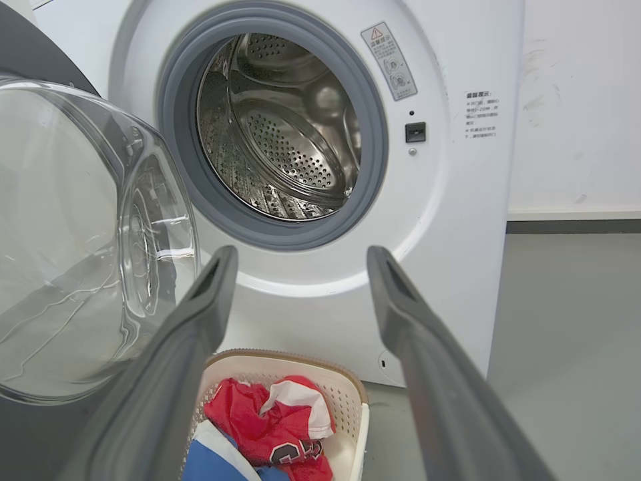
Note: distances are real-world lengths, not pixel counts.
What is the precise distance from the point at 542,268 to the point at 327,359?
624 millimetres

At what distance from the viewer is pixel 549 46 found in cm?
76.8

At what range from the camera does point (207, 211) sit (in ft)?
1.776

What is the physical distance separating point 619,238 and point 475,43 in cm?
90.7

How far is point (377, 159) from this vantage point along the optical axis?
41.4 centimetres

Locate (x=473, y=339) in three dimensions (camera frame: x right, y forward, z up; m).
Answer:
(0.225, 0.502, -0.145)

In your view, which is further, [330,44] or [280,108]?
[280,108]

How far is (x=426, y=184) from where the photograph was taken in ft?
1.357

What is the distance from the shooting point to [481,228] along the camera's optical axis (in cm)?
40.7

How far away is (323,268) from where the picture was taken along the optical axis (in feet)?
1.734

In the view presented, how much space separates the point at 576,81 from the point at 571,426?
29.35 inches

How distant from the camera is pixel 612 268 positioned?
2.712ft

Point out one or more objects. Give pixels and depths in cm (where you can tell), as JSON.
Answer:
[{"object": "laundry basket", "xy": [338, 391], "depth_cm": 53.8}, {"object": "glass bowl", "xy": [24, 234]}, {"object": "drum", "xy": [285, 133], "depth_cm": 83.2}]

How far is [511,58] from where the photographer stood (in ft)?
1.020

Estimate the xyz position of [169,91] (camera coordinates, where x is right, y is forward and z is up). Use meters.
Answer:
(-0.212, 0.444, 0.210)

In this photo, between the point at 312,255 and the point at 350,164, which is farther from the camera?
the point at 350,164

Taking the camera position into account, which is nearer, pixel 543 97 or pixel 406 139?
pixel 406 139

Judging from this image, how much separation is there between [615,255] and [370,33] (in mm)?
898
